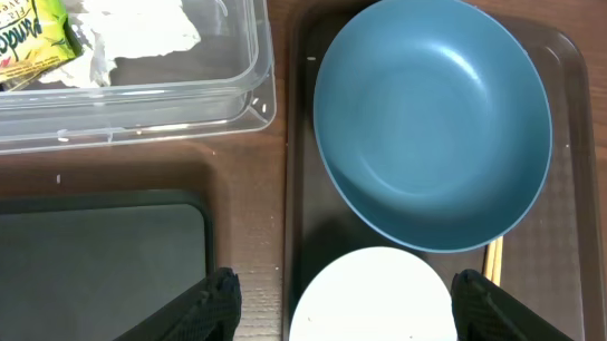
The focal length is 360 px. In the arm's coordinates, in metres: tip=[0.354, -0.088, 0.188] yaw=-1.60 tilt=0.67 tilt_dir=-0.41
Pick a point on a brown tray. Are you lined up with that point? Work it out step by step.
Brown tray: pixel (551, 272)
Where the gripper would land if lowered vertically: (273, 242)
Error right in the picture ≈ 0.261 m
Error up in the picture ≈ -0.031 m
Picture right, in the arm's axes = (cos(yaw), sin(yaw)) = (cos(-1.60), sin(-1.60)) = (-0.029, -1.000)
Picture up, in the arm's axes = (-sin(yaw), cos(yaw)) = (1.000, -0.029)
Move = error right × picture right + error up × picture up = 0.261 × (-0.029, -1.000) + (-0.031) × (1.000, -0.029) = (-0.039, -0.260) m
New position = tip + move = (0.354, -0.088) + (-0.039, -0.260) = (0.315, -0.348) m
Length of the move = √((-0.039)² + (-0.260)²) = 0.263 m
Lined up (within 0.02 m)? 0.263 ≥ 0.02, so no
